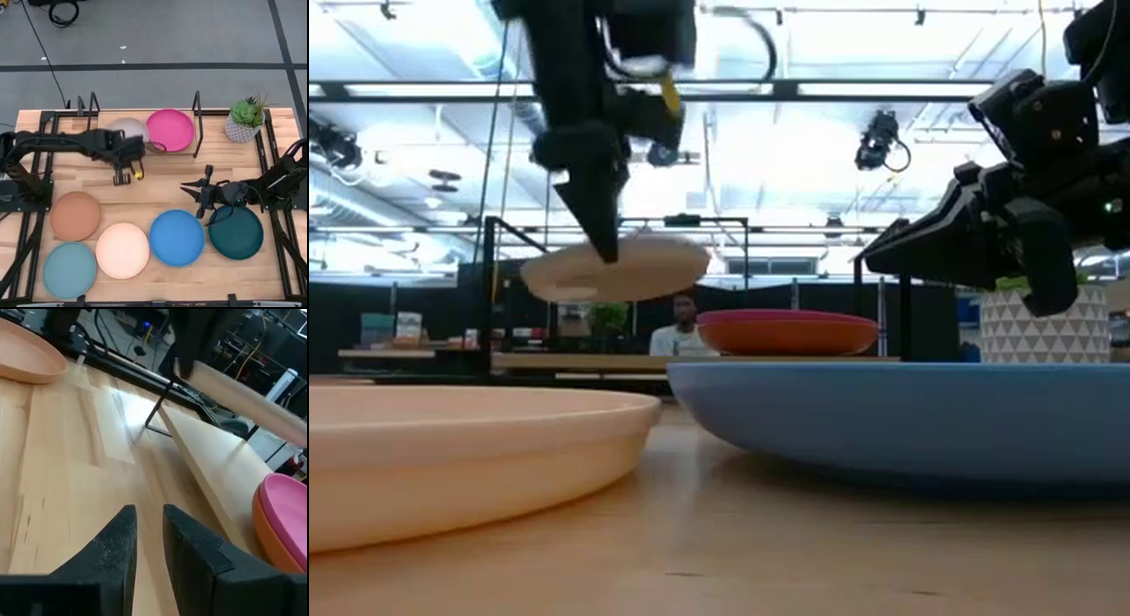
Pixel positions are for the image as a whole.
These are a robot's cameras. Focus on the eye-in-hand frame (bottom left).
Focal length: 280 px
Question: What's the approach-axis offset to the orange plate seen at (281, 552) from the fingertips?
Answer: 2.9 inches.

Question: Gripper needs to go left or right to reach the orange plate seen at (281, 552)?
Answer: Right.

